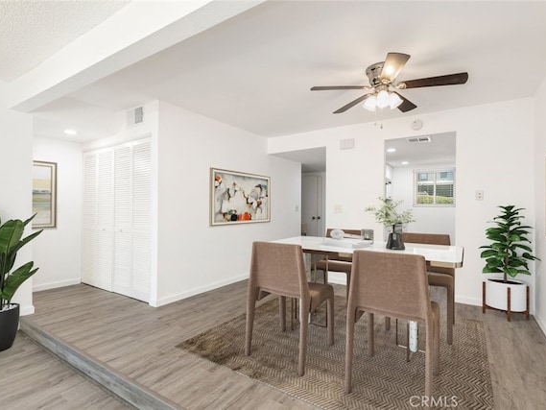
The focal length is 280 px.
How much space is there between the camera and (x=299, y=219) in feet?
21.3

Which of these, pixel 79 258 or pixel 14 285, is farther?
pixel 79 258

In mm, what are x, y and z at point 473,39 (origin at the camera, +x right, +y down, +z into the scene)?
(1535, -1262, 2104)

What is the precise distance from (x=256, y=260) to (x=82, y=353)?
5.15 feet

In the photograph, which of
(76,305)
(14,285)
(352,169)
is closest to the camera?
(14,285)

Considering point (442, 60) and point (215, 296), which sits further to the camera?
point (215, 296)

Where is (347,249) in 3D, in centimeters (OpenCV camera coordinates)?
(60, 35, 225)

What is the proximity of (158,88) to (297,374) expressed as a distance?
10.1 feet

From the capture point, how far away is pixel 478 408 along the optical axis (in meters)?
1.68

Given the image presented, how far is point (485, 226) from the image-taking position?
11.4 feet

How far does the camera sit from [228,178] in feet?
15.0

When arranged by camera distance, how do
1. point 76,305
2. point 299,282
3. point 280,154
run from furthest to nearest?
point 280,154 → point 76,305 → point 299,282

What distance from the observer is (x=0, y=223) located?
9.08 feet

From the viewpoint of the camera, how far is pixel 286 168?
236 inches

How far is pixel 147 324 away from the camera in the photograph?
3012mm

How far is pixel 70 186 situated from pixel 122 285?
1.95m

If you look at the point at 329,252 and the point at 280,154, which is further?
the point at 280,154

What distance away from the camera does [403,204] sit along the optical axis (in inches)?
306

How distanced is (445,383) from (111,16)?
11.1ft

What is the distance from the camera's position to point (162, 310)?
3.40 meters

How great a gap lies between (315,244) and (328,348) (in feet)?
2.96

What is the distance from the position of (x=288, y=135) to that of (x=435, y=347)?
399 cm

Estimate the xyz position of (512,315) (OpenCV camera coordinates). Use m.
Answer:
(2.71, 1.24, 3.09)
